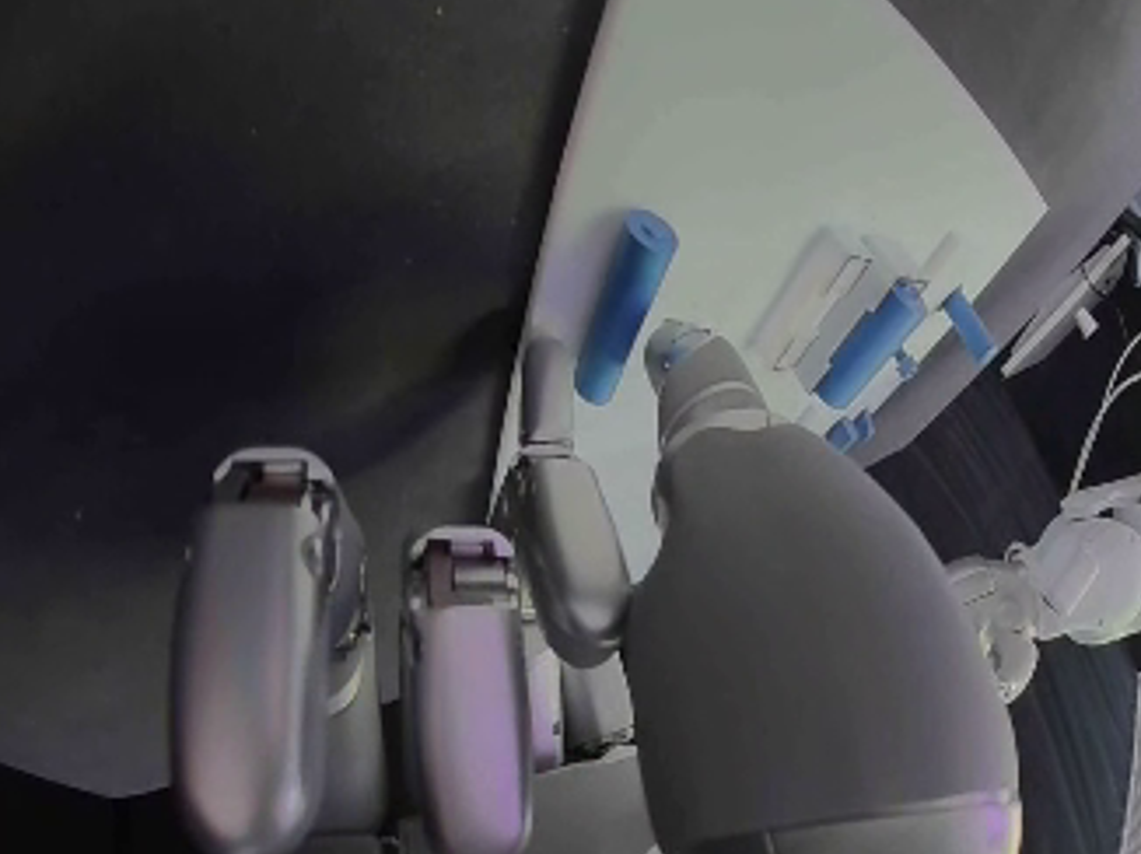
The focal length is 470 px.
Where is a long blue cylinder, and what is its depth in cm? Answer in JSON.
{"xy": [649, 239], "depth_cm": 10.5}
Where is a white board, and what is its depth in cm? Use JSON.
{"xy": [754, 89], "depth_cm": 9.8}
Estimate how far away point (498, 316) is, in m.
0.121
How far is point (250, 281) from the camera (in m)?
0.074
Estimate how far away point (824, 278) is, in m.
0.163
